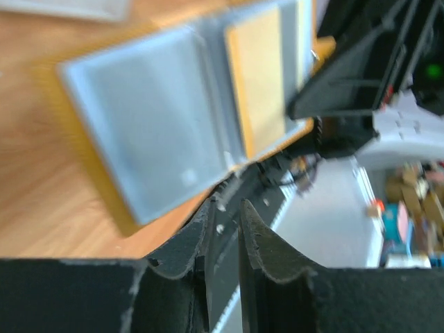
Looking through the camera, the holder located at (147,132) is about 15.2 centimetres away.
In camera coordinates, the surface at (284,155) has a depth of 50.8 centimetres.
Between the surface at (390,103) and the surface at (173,252), the more distant from the lens is the surface at (390,103).
Out of the surface at (401,186) and the surface at (164,255), the one further from the camera is the surface at (401,186).
The camera is separated from the surface at (48,41) by 26.2 centimetres.
The z-distance from the camera to the surface at (126,66) is 13.4 centimetres.
The estimated distance from the surface at (48,41) to the surface at (284,155) is 36.6 centimetres.
Taking depth into account, the surface at (173,252) and the holder located at (147,132) are 8.5 centimetres apart.
